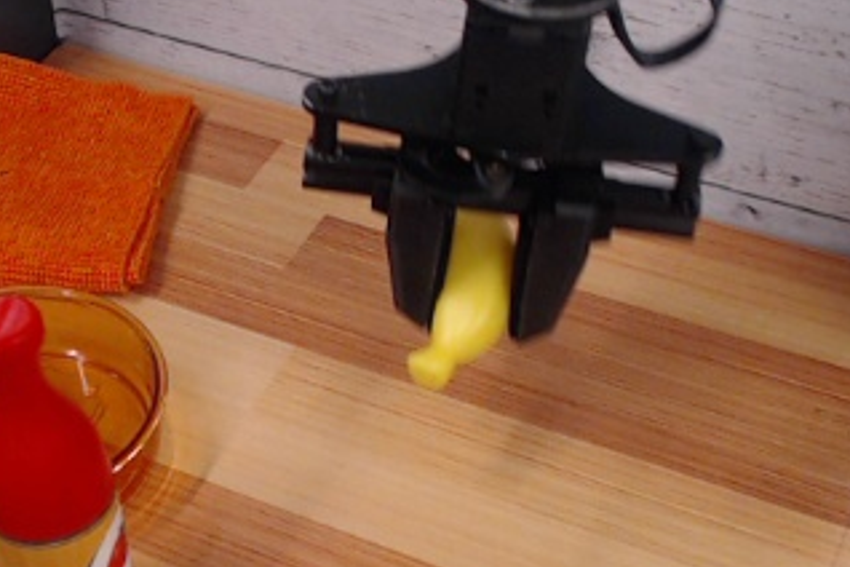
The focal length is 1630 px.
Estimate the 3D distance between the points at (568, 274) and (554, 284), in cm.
0.5
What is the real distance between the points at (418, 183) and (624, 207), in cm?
5.3
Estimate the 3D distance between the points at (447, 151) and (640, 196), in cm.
5.0
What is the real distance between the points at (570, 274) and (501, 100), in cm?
5.4
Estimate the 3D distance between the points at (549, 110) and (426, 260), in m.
0.056
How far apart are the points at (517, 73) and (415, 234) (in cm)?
5.4
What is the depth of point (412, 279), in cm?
42.8
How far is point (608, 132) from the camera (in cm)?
40.0
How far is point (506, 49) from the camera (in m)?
0.375
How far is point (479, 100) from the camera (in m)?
0.386
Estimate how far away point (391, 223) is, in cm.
41.6
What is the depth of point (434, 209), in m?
0.409
